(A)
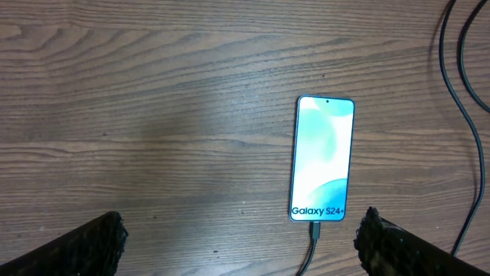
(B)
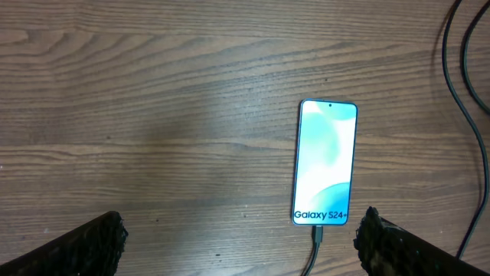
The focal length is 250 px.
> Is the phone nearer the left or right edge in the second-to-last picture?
right
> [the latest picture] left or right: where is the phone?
right
